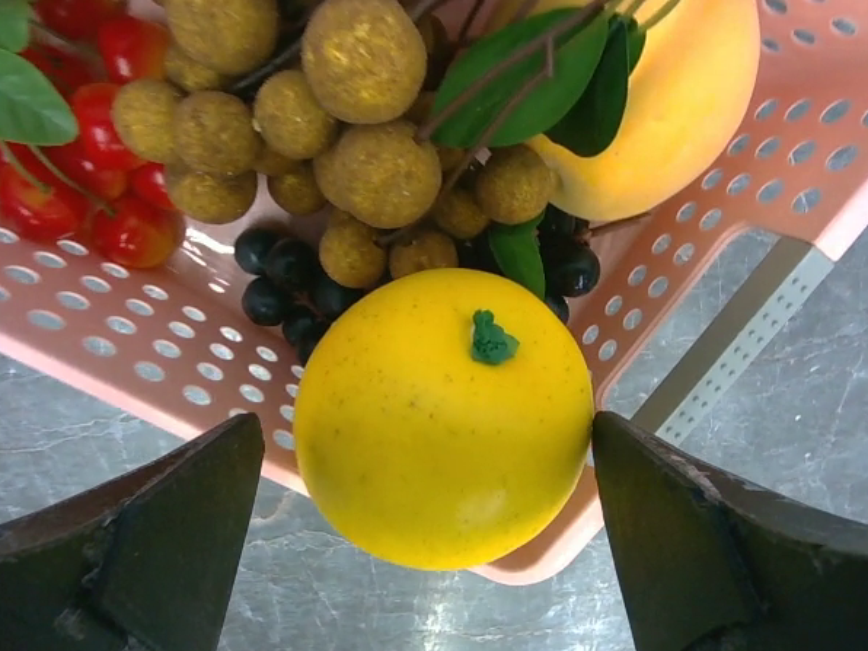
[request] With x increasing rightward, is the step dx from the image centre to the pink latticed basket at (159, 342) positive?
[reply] No
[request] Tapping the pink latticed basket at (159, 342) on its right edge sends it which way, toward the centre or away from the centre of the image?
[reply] Away from the centre
